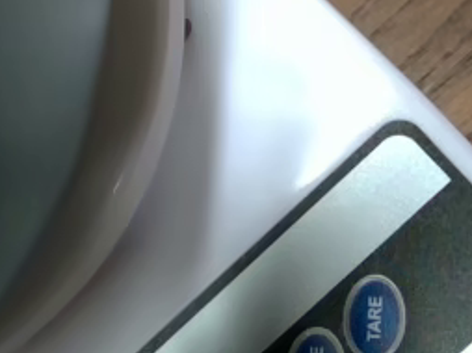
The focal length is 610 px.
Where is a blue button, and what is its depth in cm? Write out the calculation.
Location: (374, 309)
Edge pixels: (344, 318), (406, 318)
Size in pixels = 406 - 344 = 62 px
Physical size ≈ 1.1 cm
Distance = focal length × physical size / size in pixels = 610 × 1.1 / 62 = 10.8 cm
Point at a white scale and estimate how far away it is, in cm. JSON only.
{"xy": [320, 177], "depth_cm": 11.0}
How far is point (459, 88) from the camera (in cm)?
12.8
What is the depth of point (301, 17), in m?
0.113
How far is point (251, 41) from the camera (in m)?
0.113
